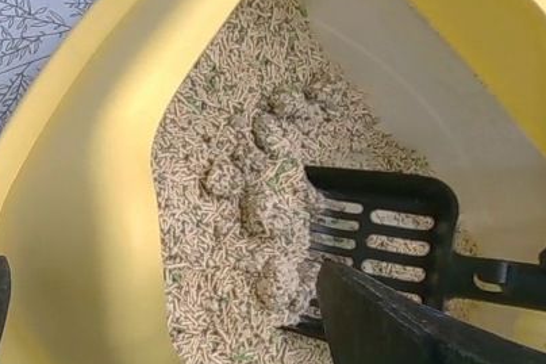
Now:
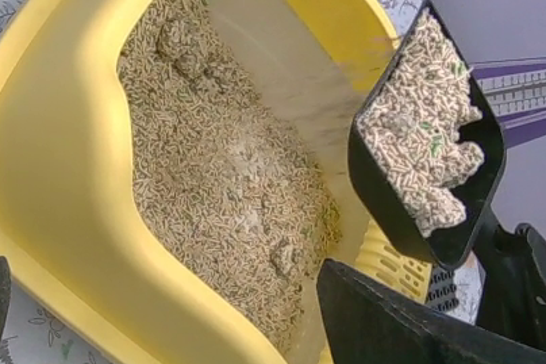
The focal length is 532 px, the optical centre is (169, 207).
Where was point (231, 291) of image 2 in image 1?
hidden
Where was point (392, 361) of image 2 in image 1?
on the gripper
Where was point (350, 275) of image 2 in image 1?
on the gripper
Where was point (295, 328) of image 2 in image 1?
out of view
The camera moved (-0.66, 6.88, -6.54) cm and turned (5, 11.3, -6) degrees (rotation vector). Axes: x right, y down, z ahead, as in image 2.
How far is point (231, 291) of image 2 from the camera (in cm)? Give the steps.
Same point in image 1: hidden, so can't triangulate
Estimated depth ≈ 41.6 cm
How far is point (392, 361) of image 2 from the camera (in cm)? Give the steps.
Same point in image 1: it moves with the camera, so can't triangulate
Estimated depth ≈ 10.0 cm
